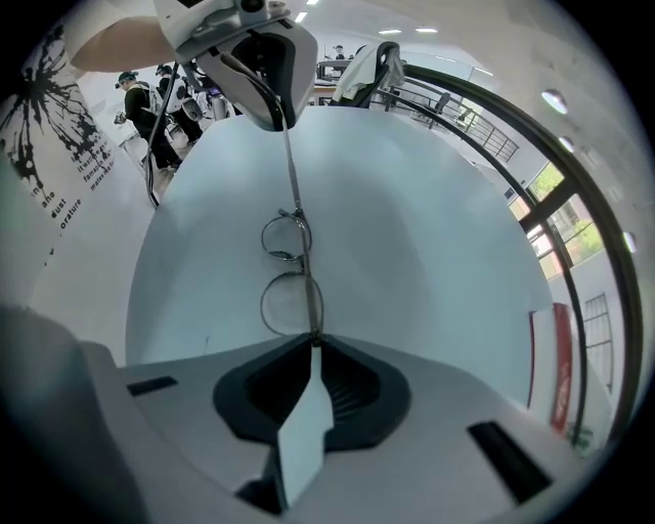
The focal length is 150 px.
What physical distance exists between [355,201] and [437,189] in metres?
0.183

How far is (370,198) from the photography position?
210 millimetres

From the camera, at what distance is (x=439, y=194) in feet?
0.751

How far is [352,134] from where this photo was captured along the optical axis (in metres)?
0.325

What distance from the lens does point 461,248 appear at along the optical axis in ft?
0.580

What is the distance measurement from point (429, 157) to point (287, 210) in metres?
0.398

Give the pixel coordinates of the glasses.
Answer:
(304, 269)

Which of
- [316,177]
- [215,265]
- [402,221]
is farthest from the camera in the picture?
[316,177]

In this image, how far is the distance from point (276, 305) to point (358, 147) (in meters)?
0.346

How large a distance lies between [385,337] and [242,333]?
0.132 meters

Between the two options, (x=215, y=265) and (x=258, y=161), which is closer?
(x=215, y=265)

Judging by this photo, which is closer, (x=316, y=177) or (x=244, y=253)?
(x=244, y=253)

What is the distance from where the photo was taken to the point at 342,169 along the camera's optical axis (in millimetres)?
241

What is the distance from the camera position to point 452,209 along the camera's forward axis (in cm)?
21.4

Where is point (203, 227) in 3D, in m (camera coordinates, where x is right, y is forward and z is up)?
(-0.159, 0.179, 0.044)

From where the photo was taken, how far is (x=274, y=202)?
20.0 cm

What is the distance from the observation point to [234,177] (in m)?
0.227

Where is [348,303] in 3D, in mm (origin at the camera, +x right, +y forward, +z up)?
(27, 142, -42)
